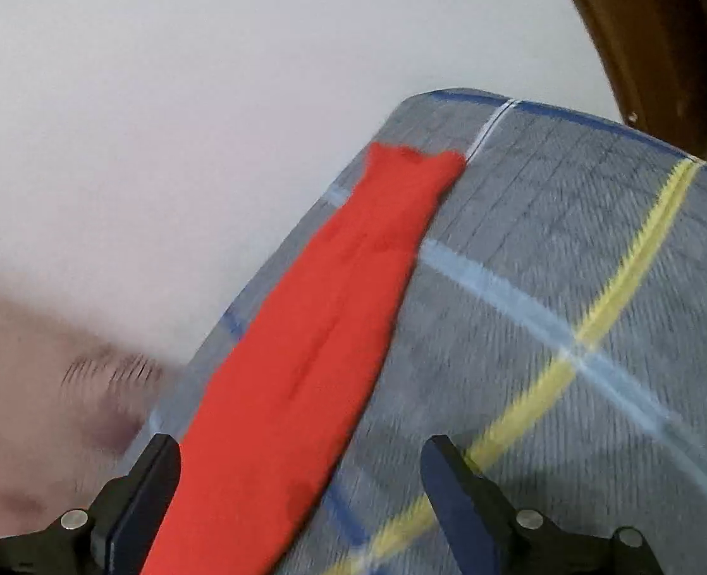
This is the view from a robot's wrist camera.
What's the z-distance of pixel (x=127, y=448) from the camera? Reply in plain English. The distance from the camera to pixel (x=127, y=448) is 27.5cm.
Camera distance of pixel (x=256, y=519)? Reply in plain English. The scene depth at pixel (x=256, y=519) is 14.6cm.
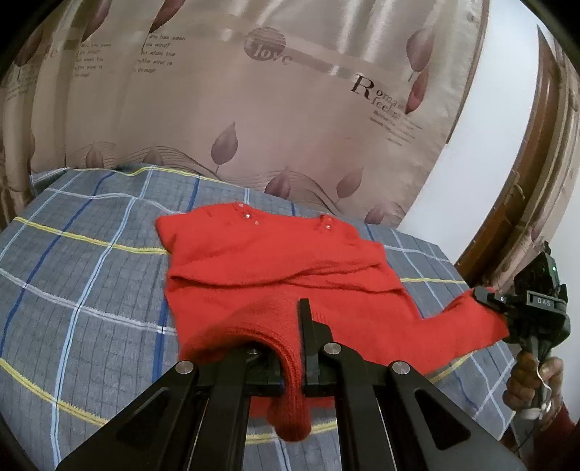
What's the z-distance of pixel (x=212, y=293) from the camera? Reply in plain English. The distance from the camera to pixel (x=212, y=293) is 23.8cm.
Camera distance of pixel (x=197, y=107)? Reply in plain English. The scene depth at pixel (x=197, y=107) is 33.6cm.
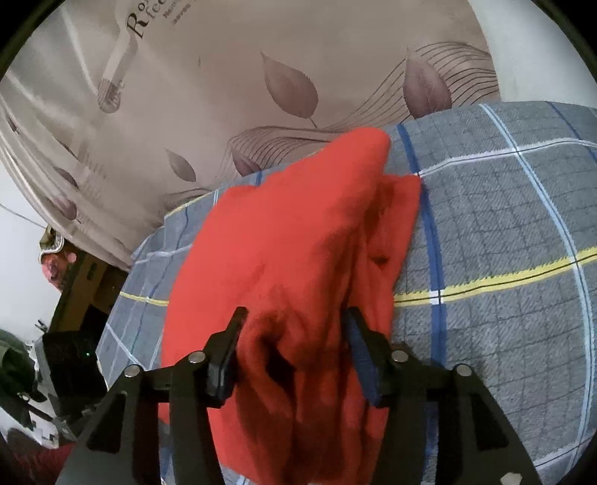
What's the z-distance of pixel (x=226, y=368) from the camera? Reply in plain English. The distance from the camera to pixel (x=226, y=368) is 7.4cm.
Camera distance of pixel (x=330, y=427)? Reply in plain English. The scene depth at pixel (x=330, y=427) is 8.2cm.
